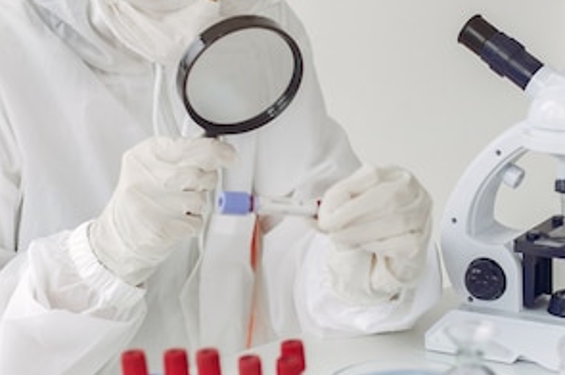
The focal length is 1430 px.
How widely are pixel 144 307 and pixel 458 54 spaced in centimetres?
171

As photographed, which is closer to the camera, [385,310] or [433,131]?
[385,310]

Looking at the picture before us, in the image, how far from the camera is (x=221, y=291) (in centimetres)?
180

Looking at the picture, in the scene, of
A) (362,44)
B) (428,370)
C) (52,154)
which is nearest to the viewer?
(428,370)

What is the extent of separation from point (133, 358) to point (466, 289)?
0.54m

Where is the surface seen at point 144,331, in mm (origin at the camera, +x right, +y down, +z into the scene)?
(-172, 181, 1790)

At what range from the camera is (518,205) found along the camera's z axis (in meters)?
3.25

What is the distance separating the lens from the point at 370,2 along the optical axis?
3.08 metres

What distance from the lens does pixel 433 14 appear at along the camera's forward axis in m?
3.13

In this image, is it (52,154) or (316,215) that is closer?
(316,215)

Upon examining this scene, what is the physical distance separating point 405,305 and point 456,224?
0.11 m

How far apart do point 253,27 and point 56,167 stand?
1.32 ft

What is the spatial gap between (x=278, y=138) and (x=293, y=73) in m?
0.37

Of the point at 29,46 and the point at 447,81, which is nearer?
the point at 29,46

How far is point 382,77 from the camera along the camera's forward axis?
10.3 ft

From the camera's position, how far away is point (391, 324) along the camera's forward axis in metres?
1.59

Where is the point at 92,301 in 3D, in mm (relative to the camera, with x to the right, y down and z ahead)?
(-206, 124, 1556)

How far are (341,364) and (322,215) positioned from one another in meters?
0.18

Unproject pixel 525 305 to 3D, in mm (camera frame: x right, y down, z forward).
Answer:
(267, 129, 1568)

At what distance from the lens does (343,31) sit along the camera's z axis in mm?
3080

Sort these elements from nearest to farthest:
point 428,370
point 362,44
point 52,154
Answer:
point 428,370 → point 52,154 → point 362,44

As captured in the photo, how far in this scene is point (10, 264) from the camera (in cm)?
161

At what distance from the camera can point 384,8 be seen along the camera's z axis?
309 centimetres
